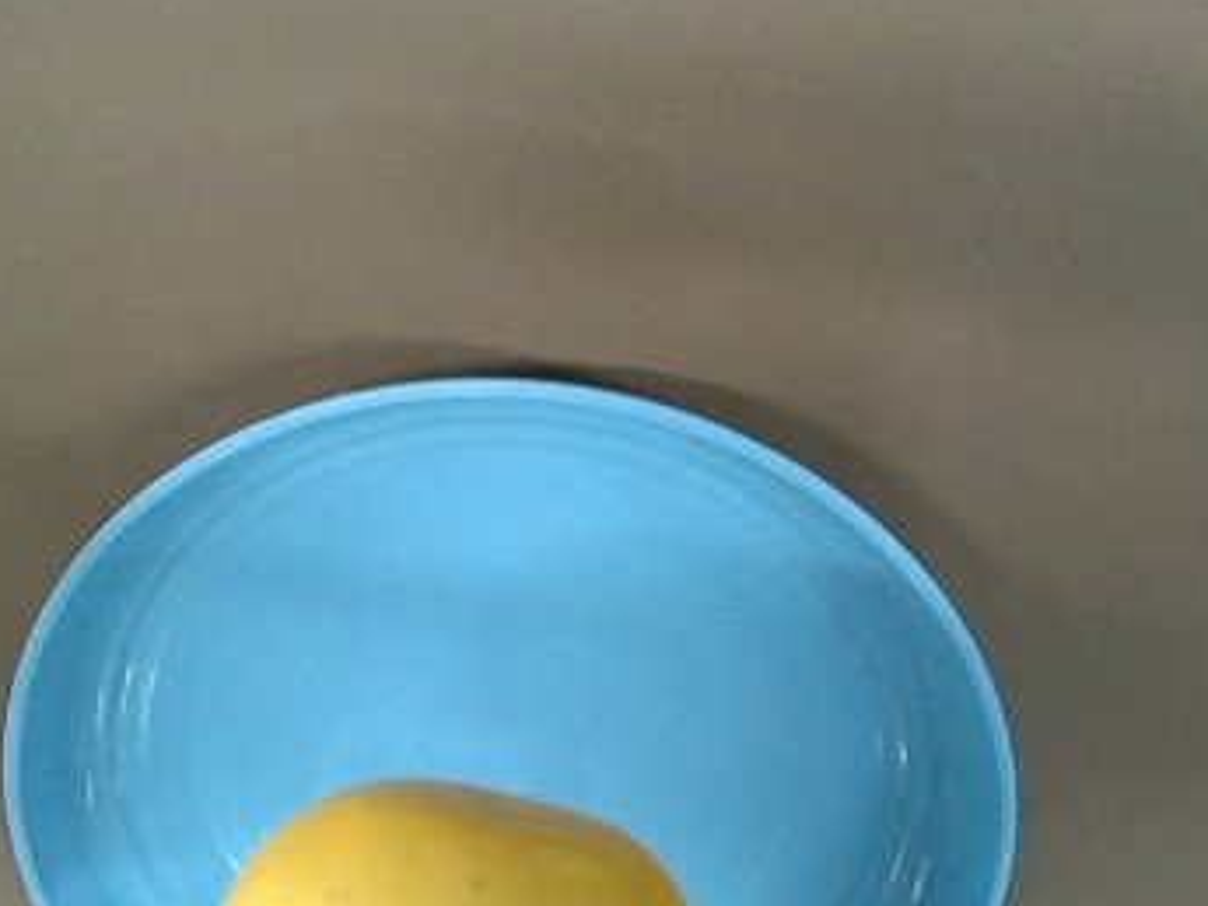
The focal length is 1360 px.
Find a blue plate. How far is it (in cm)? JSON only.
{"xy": [568, 596], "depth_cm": 26.0}
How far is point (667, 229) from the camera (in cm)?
23.6
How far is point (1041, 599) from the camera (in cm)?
26.5
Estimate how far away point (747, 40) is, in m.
0.223
